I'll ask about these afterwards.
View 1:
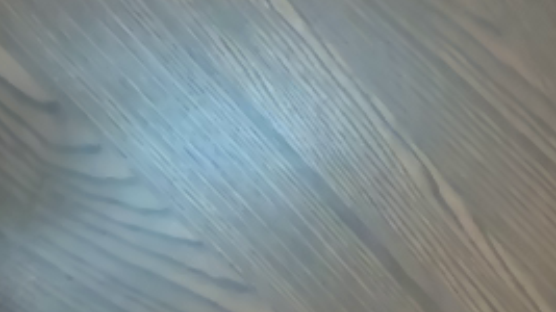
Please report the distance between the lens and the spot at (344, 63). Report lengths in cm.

49.0 cm

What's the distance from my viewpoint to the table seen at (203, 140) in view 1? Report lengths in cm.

46.0 cm

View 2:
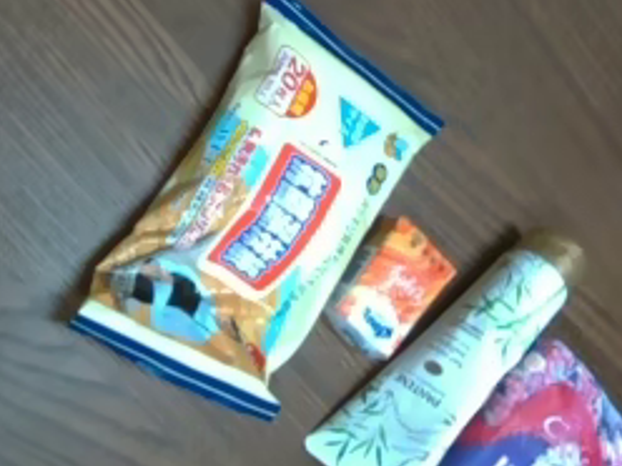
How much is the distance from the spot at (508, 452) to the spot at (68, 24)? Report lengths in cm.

35.5 cm

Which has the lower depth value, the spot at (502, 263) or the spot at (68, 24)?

The spot at (68, 24)

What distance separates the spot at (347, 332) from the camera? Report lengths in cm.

50.1 cm

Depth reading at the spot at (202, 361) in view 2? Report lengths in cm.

44.3 cm

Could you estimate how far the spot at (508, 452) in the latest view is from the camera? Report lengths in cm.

49.6 cm

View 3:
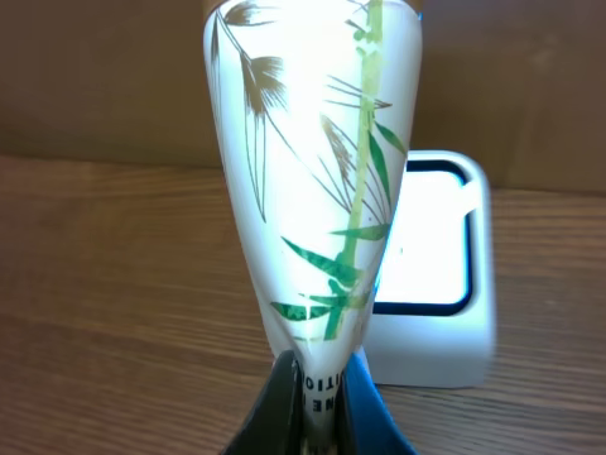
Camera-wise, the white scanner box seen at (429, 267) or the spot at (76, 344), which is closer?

The white scanner box seen at (429, 267)

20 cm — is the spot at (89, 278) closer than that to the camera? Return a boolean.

False

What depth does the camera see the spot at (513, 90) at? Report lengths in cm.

25.6 cm

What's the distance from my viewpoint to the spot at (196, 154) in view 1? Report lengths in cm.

46.0 cm

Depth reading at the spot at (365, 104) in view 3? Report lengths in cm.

7.6 cm

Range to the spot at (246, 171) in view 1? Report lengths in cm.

47.2 cm

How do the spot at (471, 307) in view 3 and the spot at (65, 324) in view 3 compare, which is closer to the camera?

The spot at (471, 307) in view 3

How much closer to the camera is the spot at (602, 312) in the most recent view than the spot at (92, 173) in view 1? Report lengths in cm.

19.0 cm

